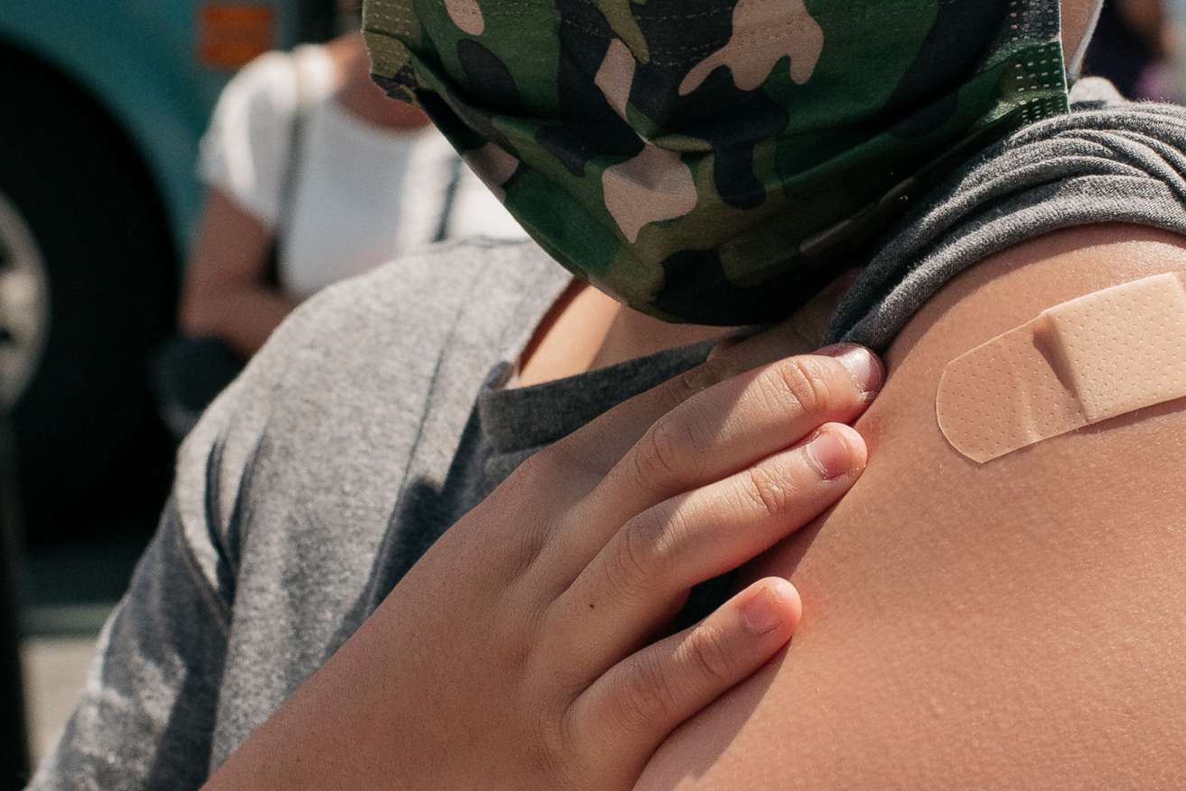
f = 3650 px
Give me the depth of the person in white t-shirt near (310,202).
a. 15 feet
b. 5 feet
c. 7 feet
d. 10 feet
a
